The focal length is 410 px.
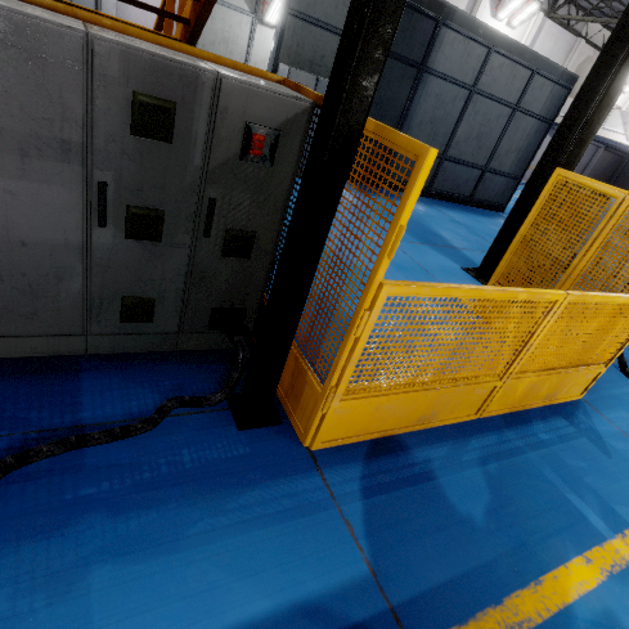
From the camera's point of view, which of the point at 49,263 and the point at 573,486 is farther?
the point at 573,486

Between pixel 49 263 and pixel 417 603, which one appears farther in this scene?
pixel 49 263

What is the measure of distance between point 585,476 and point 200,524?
3629mm

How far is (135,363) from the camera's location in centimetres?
339

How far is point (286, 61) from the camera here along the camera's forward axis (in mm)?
9563

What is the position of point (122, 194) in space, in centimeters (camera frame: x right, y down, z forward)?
(-125, -77, 273)

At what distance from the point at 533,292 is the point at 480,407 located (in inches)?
55.2

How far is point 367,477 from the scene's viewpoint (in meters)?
3.09

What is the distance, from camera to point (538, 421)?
4.45 meters

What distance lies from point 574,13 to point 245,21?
64.0 ft

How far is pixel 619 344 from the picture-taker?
4707 millimetres

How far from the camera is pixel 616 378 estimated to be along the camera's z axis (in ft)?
19.8

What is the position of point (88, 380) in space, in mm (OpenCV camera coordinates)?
(-1712, 503, 3093)

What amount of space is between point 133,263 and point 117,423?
115 centimetres

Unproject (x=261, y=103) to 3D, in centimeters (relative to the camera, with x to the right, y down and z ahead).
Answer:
(-35, -138, 278)

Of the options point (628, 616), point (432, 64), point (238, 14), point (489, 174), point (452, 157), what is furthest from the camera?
point (238, 14)

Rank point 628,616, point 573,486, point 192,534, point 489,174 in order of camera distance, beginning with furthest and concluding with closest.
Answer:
point 489,174, point 573,486, point 628,616, point 192,534

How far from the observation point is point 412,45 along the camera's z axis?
34.8 ft

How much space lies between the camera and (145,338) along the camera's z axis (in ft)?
11.3

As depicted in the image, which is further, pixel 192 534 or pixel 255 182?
pixel 255 182

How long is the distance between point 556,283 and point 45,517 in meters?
5.93

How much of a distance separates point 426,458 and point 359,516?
94 centimetres

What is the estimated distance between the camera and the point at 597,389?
5.55 m
